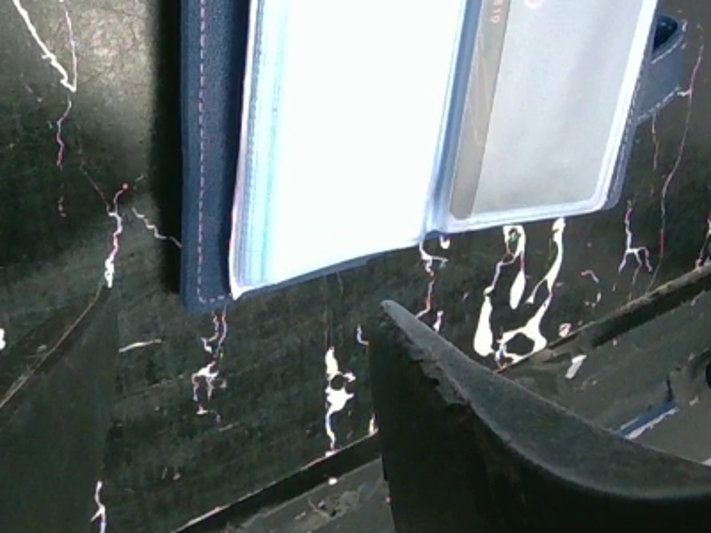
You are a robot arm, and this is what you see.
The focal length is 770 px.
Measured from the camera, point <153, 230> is 18.2 cm away.
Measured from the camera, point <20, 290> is 16.7 cm away.
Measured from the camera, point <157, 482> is 22.0 cm away.
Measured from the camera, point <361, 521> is 29.6 cm away.
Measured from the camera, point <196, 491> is 23.1 cm away.
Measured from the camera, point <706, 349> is 41.1 cm away.
